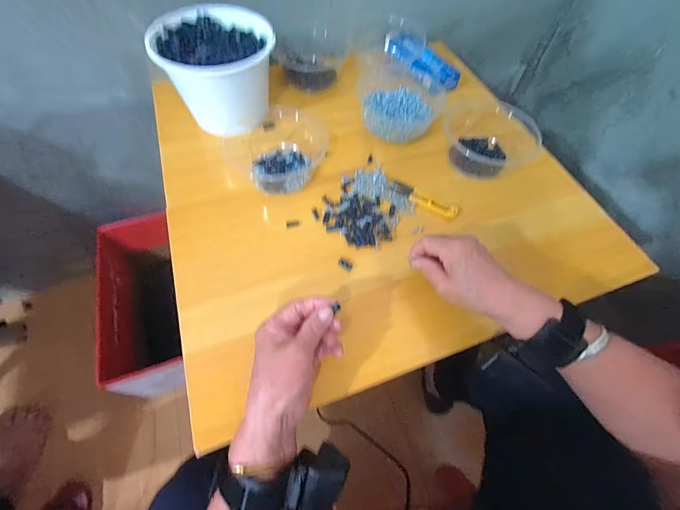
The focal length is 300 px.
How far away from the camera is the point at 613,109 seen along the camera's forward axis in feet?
2.272

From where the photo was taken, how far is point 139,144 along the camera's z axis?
24.99 inches

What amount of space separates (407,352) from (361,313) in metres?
0.065

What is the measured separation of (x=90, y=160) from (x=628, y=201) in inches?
48.04

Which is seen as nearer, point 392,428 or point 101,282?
point 101,282

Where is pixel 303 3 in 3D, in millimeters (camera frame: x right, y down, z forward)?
(-63, -434, 526)

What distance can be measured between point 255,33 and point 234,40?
0.034 meters

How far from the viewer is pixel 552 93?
31.56 inches

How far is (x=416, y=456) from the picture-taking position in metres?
0.734

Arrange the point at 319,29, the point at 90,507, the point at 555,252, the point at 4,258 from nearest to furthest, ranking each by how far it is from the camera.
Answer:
the point at 555,252
the point at 319,29
the point at 90,507
the point at 4,258

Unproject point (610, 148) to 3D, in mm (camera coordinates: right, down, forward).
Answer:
(643, -253, 727)

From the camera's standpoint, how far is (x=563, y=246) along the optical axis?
415 millimetres

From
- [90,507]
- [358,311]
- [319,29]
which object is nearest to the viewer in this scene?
[358,311]

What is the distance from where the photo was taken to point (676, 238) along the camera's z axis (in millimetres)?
665

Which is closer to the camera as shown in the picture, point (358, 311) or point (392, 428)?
point (358, 311)

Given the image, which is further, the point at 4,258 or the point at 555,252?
the point at 4,258

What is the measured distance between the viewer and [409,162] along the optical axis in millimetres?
504

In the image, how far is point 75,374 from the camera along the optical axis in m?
0.782

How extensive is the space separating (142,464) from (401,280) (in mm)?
784

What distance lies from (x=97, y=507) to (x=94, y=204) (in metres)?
0.663

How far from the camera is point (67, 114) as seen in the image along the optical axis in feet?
1.849

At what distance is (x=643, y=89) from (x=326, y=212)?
72.9 cm

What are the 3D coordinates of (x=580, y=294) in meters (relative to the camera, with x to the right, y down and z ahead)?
(0.323, 0.053, 0.409)
